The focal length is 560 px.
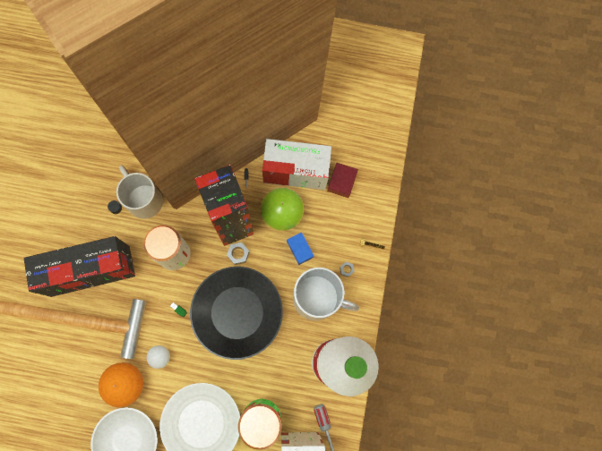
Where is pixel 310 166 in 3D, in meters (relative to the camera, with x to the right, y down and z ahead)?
(0.018, -0.113, 1.076)

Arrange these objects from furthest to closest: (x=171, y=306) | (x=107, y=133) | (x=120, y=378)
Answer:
(x=107, y=133), (x=171, y=306), (x=120, y=378)

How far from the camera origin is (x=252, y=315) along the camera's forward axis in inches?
42.74

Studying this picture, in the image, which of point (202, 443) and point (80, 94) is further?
point (80, 94)

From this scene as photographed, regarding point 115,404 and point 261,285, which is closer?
point 115,404

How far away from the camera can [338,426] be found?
41.38 inches

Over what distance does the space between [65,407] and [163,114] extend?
619 millimetres

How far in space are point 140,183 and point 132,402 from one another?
16.51 inches

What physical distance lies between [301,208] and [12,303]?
1.903 ft

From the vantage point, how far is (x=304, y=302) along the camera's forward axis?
1.095 metres

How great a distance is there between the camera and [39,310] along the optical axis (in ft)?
3.455

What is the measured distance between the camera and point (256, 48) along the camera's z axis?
2.494 ft

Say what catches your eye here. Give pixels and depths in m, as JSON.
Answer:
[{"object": "mug", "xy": [320, 294], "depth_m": 1.100}, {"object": "hammer", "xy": [79, 319], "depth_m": 1.050}, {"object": "block", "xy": [300, 248], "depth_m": 1.097}, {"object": "can", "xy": [167, 247], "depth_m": 0.990}]

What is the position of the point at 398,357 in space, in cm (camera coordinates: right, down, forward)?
(31.7, 43.1, 183.6)

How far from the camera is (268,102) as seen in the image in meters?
0.944

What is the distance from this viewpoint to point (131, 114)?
707 mm

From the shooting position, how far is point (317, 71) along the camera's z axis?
0.958m

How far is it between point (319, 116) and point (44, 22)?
702 mm
